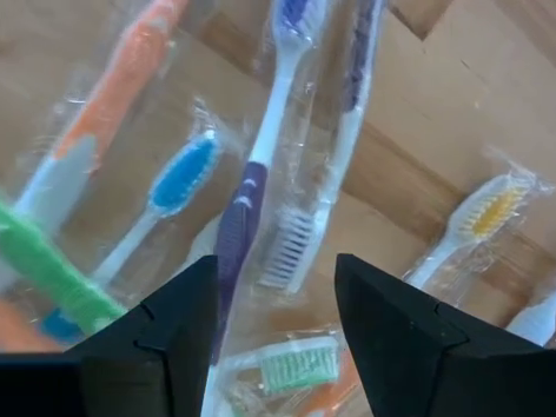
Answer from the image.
the toothbrush near <535, 323> left or right of hand	Right.
remaining stroke from the jaw tips to the toothbrush near <535, 323>	42 mm.
